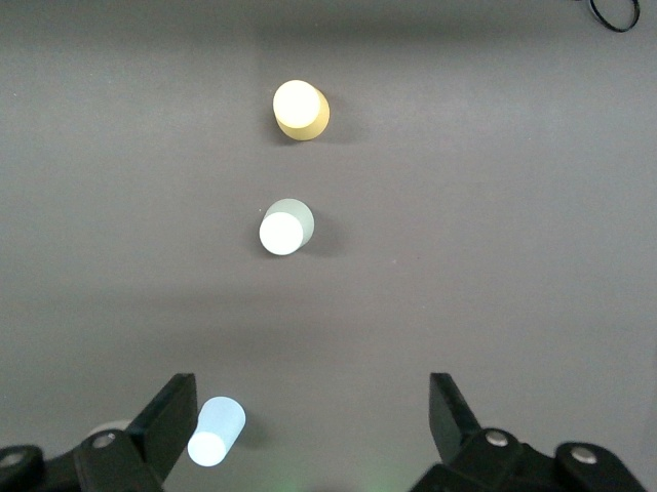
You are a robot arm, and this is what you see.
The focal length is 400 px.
- Can you tell me whether pixel (138,439) or pixel (207,439) is closer to the camera?
- pixel (138,439)
- Can you tell how far the blue cup at pixel (218,433) is from the camera? A rough figure will do.
- roughly 59 centimetres
- Checking: how far is the blue cup at pixel (218,433) from pixel (138,439)? A rough figure will do.
- roughly 53 centimetres
- Depth to pixel (493,378), please. A rough figure will do.
- roughly 64 centimetres
- Need the farther of pixel (62,116) and pixel (283,439) from the camera.
- pixel (283,439)
- Would you say pixel (634,336) sits under 30 centimetres away from the camera?
- no
- How far is pixel (8,212) from me, looking through this camera? A rough figure will do.
- roughly 60 centimetres
